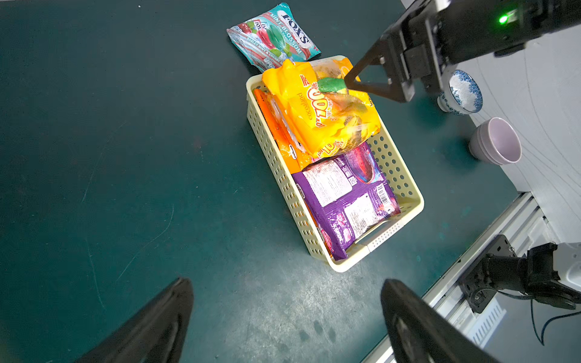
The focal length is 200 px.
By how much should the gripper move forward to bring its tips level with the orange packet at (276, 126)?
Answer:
23.9 centimetres.
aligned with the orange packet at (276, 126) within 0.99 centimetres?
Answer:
No.
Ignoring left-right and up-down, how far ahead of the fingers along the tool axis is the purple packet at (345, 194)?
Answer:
20.4 centimetres.
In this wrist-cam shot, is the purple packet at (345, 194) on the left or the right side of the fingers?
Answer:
Right.
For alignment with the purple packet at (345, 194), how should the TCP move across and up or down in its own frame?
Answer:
9.0 centimetres right and 7.7 centimetres down.
